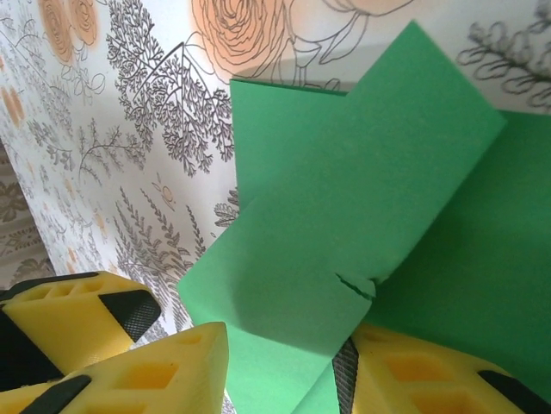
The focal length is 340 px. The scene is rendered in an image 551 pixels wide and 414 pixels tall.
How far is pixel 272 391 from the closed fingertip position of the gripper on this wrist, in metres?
0.032

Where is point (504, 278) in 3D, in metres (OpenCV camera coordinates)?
(0.044, 0.014, 0.065)

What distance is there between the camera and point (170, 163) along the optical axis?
14.1 centimetres

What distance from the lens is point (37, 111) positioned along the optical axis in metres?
0.266

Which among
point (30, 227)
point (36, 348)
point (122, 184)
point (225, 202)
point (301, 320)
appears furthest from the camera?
point (30, 227)

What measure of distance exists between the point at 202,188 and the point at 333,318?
0.073m

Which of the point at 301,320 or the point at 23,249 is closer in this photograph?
the point at 301,320

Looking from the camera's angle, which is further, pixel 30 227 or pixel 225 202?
pixel 30 227

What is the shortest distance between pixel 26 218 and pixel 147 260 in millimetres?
492

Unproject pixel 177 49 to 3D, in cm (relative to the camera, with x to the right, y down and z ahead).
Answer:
(-3.3, -5.2, 11.1)

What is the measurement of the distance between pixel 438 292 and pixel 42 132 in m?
0.320

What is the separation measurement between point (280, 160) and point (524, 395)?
0.071 meters

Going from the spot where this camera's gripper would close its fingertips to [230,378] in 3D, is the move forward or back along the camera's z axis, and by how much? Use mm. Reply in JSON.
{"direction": "forward", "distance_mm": 26}

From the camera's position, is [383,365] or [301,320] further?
[301,320]

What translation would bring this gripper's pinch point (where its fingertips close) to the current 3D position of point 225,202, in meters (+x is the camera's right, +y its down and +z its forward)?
(-0.020, -0.037, 0.029)

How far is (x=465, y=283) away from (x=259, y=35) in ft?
0.248

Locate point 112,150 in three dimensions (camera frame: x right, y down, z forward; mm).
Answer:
(-90, -31, 182)

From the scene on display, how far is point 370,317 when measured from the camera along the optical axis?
9.1cm

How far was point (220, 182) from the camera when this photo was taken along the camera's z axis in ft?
0.393

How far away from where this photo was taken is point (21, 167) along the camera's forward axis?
41.7 centimetres

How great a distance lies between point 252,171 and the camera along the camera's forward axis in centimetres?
10.3

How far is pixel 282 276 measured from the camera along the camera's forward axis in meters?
0.086

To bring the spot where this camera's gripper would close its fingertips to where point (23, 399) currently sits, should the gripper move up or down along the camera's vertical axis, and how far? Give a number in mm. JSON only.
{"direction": "down", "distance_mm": 19}

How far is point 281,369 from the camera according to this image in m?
0.103

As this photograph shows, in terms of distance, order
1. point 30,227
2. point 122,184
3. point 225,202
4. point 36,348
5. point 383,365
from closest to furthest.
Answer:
point 383,365, point 225,202, point 36,348, point 122,184, point 30,227

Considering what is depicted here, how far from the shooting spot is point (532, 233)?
0.192 ft
